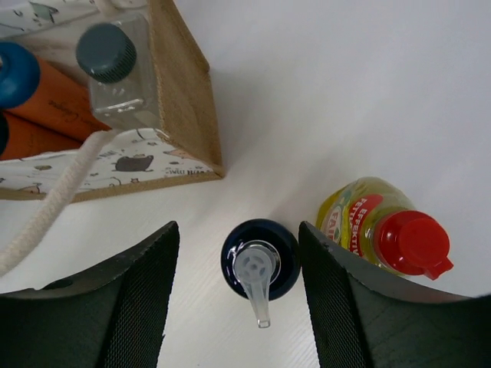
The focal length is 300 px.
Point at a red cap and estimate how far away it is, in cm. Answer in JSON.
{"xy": [411, 243], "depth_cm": 12.6}
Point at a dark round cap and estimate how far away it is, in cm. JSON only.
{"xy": [106, 53], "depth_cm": 18.4}
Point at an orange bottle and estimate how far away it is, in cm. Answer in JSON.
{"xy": [38, 93], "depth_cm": 25.7}
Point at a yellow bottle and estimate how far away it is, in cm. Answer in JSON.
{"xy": [369, 216], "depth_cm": 16.1}
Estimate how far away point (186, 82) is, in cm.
26.2
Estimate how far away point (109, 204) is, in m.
0.366
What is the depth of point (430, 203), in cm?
31.8
